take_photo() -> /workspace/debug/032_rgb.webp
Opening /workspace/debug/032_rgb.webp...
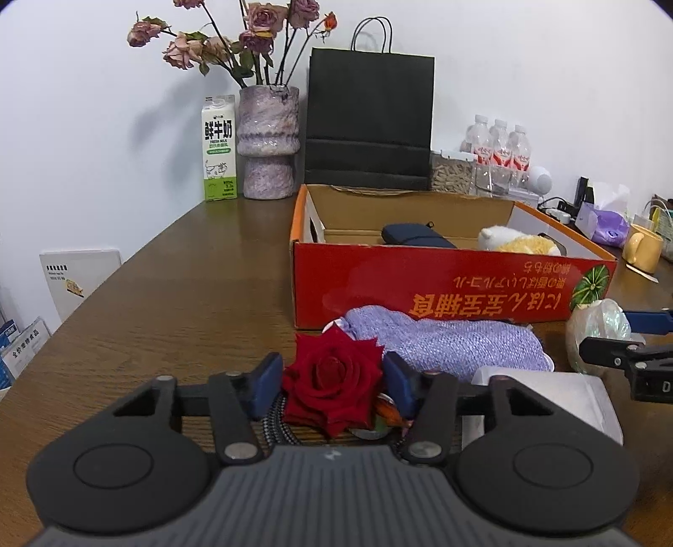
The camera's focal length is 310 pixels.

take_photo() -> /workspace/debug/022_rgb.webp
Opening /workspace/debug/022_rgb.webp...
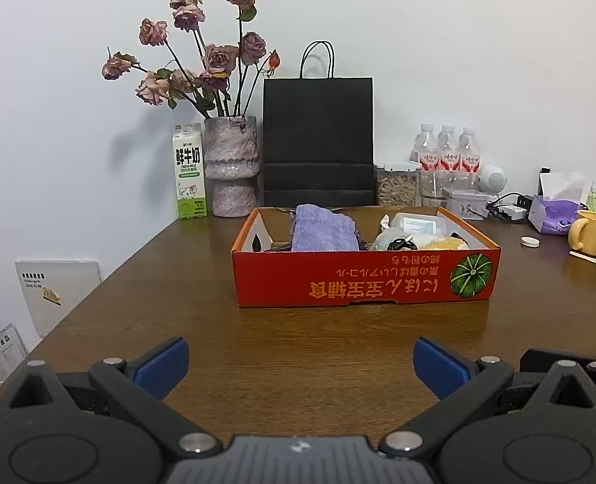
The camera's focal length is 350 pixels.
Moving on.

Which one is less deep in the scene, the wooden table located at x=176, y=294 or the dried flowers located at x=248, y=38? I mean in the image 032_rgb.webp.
The closer one is the wooden table.
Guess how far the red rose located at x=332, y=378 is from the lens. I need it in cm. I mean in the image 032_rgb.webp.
14.6 centimeters.
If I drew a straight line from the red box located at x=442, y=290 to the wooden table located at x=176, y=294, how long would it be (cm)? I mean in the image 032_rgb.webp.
Looks like 24.4 centimeters.
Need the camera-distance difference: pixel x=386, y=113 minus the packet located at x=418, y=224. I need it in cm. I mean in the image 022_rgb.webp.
Estimated 31.5 centimeters.
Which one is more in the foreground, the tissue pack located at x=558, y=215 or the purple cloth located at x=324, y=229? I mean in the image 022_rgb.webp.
The purple cloth, I think.
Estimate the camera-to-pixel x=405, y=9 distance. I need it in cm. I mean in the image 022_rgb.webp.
About 76.5 centimeters from the camera.
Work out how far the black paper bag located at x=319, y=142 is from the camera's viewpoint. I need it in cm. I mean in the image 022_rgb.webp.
Close to 78.8 centimeters.
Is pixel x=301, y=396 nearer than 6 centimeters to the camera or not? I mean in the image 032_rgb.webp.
Nope.
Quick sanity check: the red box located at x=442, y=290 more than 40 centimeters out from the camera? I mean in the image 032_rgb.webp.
Nope.
